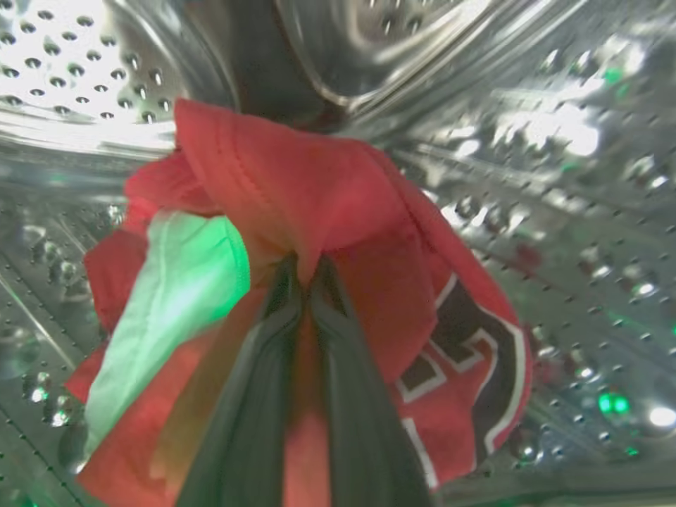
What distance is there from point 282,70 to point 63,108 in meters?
0.14

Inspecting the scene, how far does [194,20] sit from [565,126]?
0.21 meters

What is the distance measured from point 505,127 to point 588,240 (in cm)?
8.2

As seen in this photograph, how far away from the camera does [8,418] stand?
0.16 m

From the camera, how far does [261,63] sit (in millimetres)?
219

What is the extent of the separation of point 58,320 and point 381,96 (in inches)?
9.99

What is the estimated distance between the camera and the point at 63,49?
0.18 metres

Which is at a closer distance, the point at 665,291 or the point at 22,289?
the point at 665,291

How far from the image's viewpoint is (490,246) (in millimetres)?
200

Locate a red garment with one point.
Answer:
[351, 219]

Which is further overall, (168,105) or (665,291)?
(168,105)

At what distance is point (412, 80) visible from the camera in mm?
247

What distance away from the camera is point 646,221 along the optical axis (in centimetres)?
15.9

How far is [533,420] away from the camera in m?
0.17

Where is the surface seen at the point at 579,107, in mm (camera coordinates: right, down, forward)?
(128, -78, 187)

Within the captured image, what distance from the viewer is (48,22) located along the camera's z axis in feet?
0.53

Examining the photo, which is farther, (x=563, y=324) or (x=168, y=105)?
(x=168, y=105)

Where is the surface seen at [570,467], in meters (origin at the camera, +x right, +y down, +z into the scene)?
(0.101, 0.093, 0.155)
